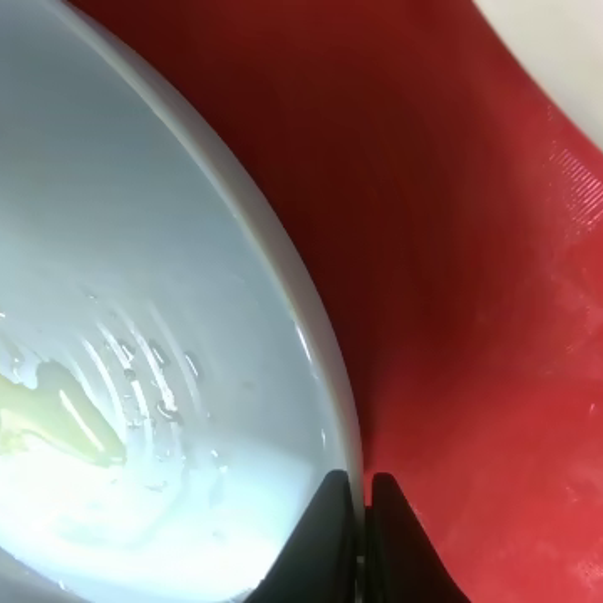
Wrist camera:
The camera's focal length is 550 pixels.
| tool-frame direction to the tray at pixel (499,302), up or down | up |
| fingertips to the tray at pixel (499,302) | 4.2 cm |
